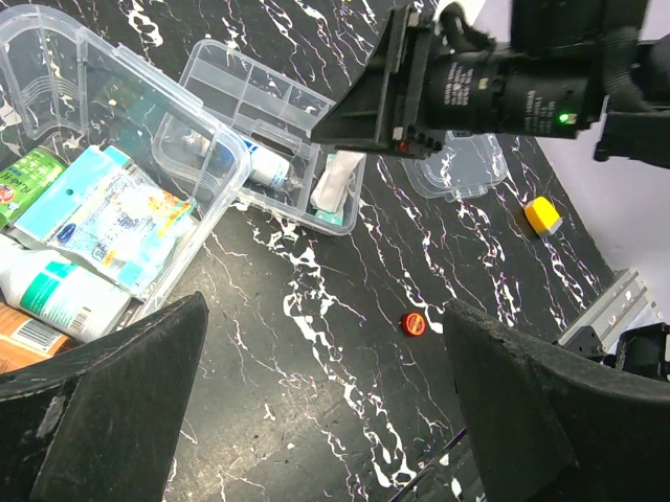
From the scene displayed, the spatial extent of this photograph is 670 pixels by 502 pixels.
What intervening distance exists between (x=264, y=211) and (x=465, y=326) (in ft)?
1.017

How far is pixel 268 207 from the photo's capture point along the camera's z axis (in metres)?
0.404

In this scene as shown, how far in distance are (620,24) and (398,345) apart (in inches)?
12.55

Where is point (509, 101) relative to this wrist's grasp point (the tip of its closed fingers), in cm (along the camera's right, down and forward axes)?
(12.4, -12.1, 12.4)

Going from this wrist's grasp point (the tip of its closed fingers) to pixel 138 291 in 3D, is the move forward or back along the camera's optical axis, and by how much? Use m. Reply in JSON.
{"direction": "forward", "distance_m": 0.149}

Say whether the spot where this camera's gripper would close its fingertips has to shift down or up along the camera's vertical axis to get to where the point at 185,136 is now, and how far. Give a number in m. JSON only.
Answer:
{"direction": "up", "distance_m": 0.104}

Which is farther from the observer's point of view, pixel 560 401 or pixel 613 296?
pixel 613 296

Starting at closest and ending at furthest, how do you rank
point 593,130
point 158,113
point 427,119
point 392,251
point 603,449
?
point 603,449, point 158,113, point 427,119, point 392,251, point 593,130

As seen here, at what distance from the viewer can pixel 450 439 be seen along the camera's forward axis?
0.429 metres

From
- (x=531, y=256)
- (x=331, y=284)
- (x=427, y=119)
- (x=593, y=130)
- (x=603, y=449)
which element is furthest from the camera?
(x=593, y=130)

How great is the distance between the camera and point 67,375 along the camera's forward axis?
0.246ft

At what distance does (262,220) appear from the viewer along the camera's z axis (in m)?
0.405

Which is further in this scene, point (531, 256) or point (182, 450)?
point (531, 256)

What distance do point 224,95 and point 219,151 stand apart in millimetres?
168

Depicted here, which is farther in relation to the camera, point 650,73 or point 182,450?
point 182,450

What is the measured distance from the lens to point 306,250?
0.416 metres

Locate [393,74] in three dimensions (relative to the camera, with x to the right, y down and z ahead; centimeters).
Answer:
(4.9, -13.3, 30.2)

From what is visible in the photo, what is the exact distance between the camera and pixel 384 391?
0.410m

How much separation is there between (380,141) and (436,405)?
285 mm

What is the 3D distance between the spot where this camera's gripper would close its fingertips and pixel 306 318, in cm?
24.9

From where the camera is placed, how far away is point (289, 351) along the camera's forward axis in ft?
1.238

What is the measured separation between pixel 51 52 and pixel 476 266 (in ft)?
1.556

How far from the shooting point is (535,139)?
0.675 meters

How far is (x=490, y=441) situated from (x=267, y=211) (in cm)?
33.3

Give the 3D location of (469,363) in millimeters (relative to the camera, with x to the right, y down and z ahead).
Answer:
(42, 32, 119)

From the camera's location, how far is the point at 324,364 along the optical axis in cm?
38.9

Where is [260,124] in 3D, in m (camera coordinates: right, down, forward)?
(-0.071, -0.136, 0.433)
